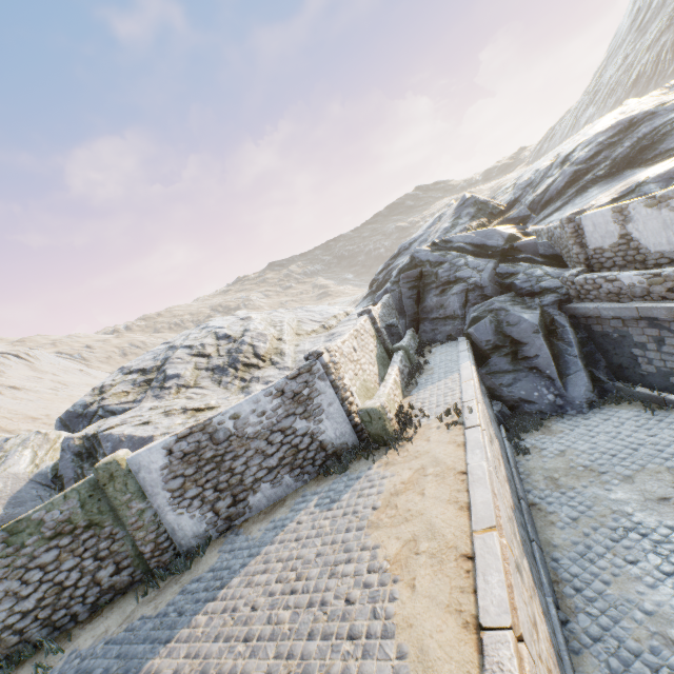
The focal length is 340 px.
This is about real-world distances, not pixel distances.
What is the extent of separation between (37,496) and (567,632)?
14899 mm

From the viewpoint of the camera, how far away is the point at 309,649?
16.0 ft

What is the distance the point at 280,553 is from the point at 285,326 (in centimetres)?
1444

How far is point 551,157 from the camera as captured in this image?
24125 mm

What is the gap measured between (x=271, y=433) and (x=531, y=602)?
6.50 meters

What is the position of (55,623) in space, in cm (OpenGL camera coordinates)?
(-681, -694, -815)

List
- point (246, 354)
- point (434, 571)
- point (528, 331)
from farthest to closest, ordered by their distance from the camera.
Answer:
point (246, 354) → point (528, 331) → point (434, 571)

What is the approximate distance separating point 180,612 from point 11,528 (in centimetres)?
475

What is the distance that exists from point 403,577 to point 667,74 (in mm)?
111353

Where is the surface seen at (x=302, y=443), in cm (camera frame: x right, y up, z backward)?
(-97, -303, -954)

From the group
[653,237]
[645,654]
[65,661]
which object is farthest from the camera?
[653,237]

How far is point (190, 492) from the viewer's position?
8836 millimetres

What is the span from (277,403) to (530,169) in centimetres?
2910

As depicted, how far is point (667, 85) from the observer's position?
21266mm

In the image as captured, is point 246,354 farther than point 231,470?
Yes

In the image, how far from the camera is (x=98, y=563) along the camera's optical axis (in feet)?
27.4

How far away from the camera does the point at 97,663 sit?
6.59 meters

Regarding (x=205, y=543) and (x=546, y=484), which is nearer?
(x=205, y=543)

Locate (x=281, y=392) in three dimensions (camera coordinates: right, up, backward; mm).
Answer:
(-1539, -1539, -9383)

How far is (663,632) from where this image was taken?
582 cm

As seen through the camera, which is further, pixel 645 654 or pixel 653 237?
pixel 653 237

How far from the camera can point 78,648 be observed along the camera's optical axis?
734cm

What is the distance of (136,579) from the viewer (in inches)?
337
